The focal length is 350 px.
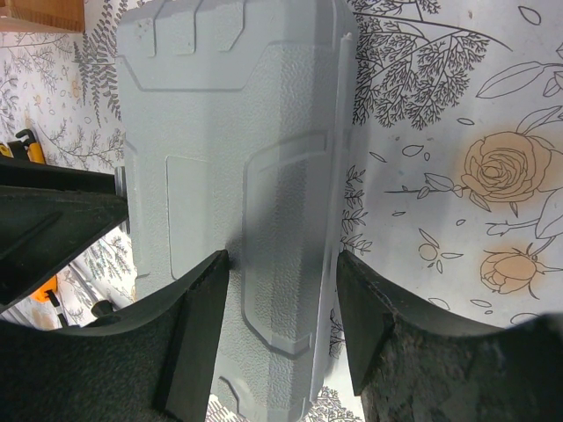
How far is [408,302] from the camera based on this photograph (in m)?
0.087

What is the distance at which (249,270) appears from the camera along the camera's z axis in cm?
14.3

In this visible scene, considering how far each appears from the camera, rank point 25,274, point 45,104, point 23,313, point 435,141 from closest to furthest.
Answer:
point 435,141
point 25,274
point 45,104
point 23,313

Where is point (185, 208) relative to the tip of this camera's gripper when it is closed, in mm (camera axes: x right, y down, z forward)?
(-45, -21, 10)

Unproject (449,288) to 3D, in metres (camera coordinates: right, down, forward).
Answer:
(0.070, 0.031, 0.145)

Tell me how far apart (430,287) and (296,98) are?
3.88 inches

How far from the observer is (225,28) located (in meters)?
0.125

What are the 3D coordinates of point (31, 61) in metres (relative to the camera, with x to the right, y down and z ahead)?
(-0.242, -0.147, 0.325)

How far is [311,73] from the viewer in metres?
0.114

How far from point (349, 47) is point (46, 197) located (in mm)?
162

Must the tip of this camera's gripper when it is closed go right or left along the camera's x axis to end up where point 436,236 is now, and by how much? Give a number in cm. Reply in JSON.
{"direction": "right", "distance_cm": 6.4}

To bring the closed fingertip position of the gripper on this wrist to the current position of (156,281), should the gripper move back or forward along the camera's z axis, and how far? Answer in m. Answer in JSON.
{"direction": "forward", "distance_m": 0.037}

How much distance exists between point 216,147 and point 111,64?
172 mm

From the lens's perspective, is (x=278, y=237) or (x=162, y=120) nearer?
(x=278, y=237)

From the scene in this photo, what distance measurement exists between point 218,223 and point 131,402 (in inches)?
3.64

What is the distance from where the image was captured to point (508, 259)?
0.428 ft

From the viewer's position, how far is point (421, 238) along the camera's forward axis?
0.485 feet

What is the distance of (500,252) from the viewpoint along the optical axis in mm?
131

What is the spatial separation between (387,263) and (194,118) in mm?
107

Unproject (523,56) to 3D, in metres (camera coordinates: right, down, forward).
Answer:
(0.081, -0.054, 0.115)

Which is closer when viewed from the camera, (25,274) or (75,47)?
(25,274)

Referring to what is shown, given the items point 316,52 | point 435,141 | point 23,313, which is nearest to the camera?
point 316,52

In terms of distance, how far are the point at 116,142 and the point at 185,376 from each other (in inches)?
9.24

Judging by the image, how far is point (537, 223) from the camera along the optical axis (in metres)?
0.123

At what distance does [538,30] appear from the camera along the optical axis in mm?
112

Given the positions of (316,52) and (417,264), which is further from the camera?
(417,264)

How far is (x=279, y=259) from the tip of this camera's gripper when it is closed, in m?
0.015
